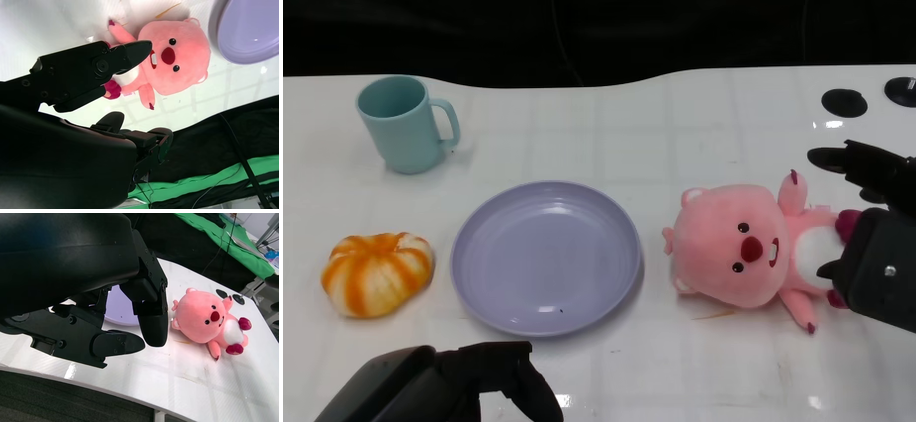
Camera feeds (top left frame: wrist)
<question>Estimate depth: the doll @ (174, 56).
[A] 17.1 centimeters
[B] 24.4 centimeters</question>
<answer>B</answer>
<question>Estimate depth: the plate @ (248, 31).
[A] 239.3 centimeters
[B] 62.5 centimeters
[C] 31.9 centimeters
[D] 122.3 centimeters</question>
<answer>C</answer>
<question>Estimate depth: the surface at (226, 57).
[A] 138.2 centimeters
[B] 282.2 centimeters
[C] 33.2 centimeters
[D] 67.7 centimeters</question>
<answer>C</answer>
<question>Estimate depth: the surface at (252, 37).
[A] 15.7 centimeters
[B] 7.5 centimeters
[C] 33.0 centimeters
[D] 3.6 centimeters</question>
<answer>C</answer>
